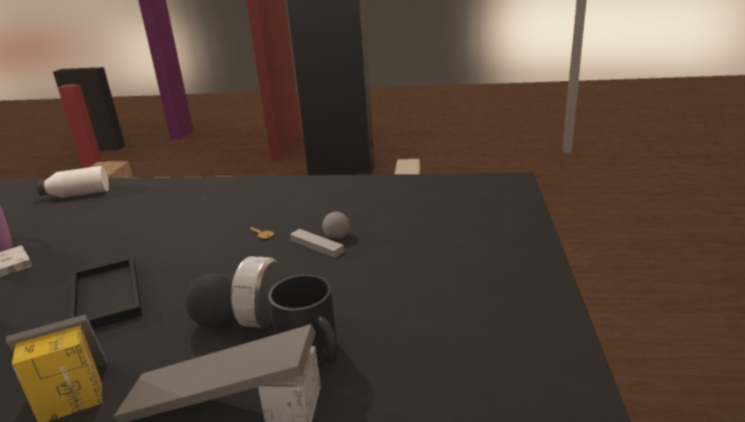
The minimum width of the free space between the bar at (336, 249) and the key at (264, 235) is 35 mm.
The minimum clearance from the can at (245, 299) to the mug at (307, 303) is 23 mm.
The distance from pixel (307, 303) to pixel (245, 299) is 71 mm.
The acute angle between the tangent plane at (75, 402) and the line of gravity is 0°.
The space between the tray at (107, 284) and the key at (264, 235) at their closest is 185 mm.
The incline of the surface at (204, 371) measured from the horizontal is 20°.
